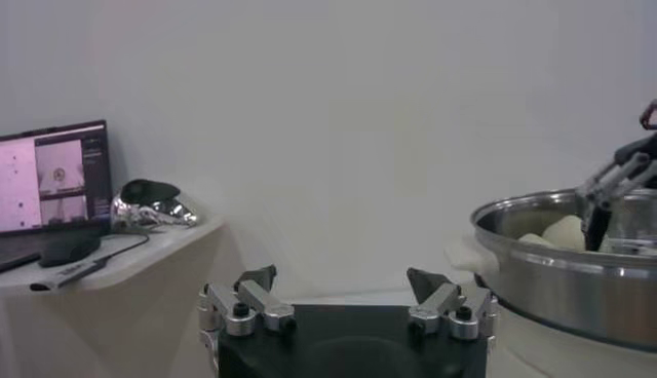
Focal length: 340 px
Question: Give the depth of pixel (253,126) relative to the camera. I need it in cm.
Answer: 70.4 cm

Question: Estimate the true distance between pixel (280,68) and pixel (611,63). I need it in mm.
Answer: 624 mm

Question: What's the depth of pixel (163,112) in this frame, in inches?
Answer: 28.6 in

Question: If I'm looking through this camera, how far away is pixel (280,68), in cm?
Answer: 68.7 cm

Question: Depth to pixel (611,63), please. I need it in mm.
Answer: 615 mm

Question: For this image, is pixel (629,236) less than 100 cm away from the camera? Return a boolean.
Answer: true

